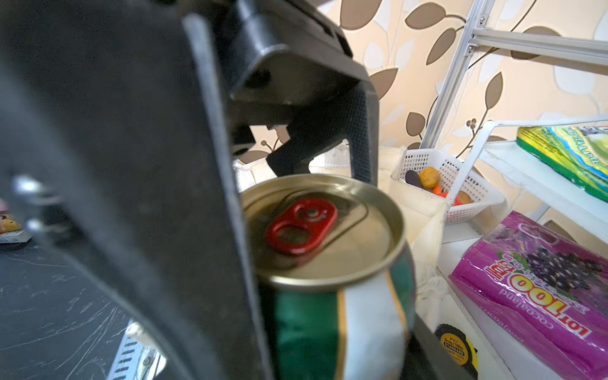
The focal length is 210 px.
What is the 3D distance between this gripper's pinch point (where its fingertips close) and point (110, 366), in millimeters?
457

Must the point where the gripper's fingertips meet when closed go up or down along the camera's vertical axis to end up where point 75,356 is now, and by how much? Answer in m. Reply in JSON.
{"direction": "down", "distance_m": 0.209}

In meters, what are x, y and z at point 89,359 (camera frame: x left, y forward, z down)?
(0.358, 0.342, 0.263)

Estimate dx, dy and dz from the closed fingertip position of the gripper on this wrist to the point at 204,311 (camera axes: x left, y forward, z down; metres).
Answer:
(0.017, -0.059, -0.031)

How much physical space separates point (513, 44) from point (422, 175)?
0.36m

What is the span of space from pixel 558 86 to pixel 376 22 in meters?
0.41

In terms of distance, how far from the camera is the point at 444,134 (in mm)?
728

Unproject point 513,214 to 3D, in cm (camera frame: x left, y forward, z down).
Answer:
(-29.5, 31.1, 4.1)

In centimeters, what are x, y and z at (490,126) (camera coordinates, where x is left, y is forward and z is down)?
(-18.7, 22.3, -5.7)

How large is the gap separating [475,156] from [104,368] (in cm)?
60.0

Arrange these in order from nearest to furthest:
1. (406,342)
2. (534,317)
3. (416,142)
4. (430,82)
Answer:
(406,342)
(534,317)
(430,82)
(416,142)

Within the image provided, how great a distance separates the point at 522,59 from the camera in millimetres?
496

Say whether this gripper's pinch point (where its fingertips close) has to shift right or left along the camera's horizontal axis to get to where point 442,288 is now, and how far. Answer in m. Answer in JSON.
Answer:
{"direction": "right", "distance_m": 0.117}

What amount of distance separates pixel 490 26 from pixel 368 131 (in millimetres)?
749

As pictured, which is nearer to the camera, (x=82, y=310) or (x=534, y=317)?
(x=534, y=317)

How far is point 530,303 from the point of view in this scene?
216 millimetres

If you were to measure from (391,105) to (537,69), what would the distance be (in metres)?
0.32

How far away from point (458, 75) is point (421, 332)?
2.585 feet

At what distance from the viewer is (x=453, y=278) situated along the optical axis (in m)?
0.27

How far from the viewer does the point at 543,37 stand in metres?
0.44

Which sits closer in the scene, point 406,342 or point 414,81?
point 406,342

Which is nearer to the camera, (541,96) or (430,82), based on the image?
(541,96)

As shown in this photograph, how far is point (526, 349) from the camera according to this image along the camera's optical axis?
241 millimetres

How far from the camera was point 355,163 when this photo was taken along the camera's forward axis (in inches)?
3.68

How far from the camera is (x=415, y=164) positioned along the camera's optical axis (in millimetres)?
725

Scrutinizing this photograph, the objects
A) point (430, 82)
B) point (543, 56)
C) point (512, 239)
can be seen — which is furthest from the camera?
point (430, 82)

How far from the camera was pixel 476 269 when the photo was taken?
0.826 ft
